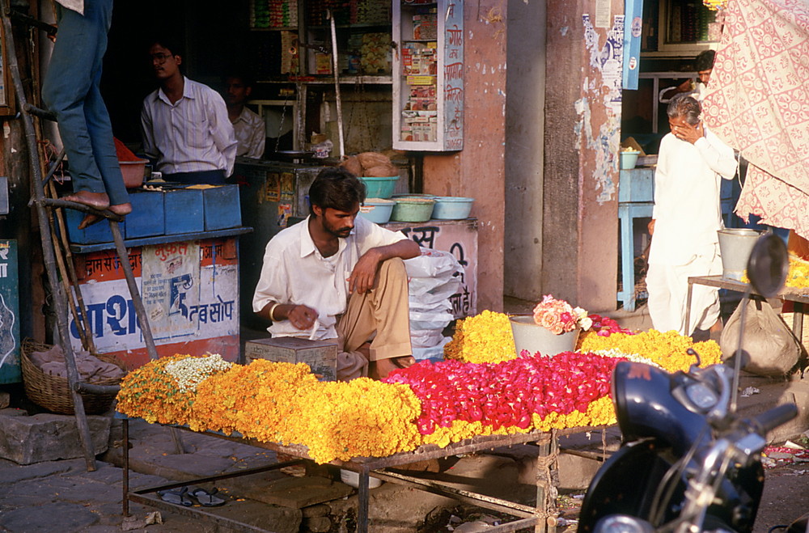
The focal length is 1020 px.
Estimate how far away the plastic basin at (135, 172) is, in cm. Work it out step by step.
Edge pixels: (133, 161), (133, 188)
Actual span ≈ 16.6 cm
Span in the image = 188 − 161 = 27 px
Depth = focal length × actual span ÷ span in the image = 1020 × 16.6 ÷ 27 = 627.1 cm
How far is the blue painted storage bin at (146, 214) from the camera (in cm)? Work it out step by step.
Edge pixels: (144, 191), (144, 237)
Actual span ≈ 28.1 cm
Span in the image = 237 − 191 = 46 px
Depth = focal length × actual span ÷ span in the image = 1020 × 28.1 ÷ 46 = 623.1 cm
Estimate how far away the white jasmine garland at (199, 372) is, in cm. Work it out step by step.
Edge pixels: (181, 391), (229, 361)
Actual span ≈ 22.7 cm
Span in the image = √((229 − 181)² + (391 − 361)²) = 57 px
Depth = focal length × actual span ÷ span in the image = 1020 × 22.7 ÷ 57 = 406.2 cm
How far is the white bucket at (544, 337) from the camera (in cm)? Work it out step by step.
Edge pixels: (511, 333), (579, 334)
Actual span ≈ 33.1 cm
Span in the image = √((579 − 511)² + (334 − 333)²) = 68 px
Depth = focal length × actual span ÷ span in the image = 1020 × 33.1 ÷ 68 = 496.5 cm
